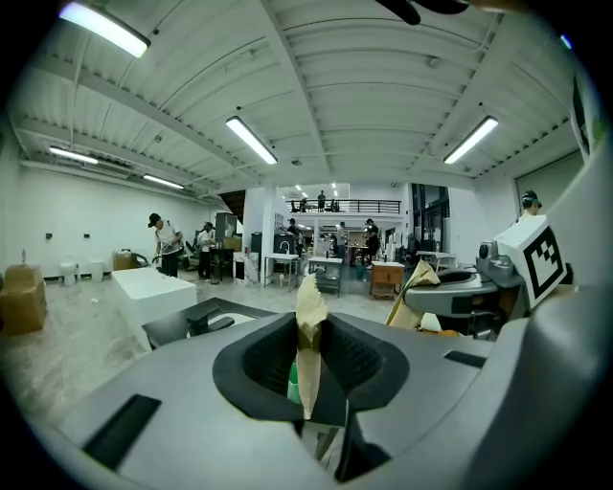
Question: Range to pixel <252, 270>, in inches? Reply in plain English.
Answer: Looking through the camera, pixel <252, 270> is about 141.1 inches away.

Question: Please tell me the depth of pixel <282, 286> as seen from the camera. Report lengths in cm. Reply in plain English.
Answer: The camera is separated from pixel <282, 286> by 363.0 centimetres.

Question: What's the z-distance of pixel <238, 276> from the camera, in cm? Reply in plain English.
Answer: Measured from the camera, pixel <238, 276> is 349.7 centimetres away.

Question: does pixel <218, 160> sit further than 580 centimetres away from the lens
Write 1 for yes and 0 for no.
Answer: 0

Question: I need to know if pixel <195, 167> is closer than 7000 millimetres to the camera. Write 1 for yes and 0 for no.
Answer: 1

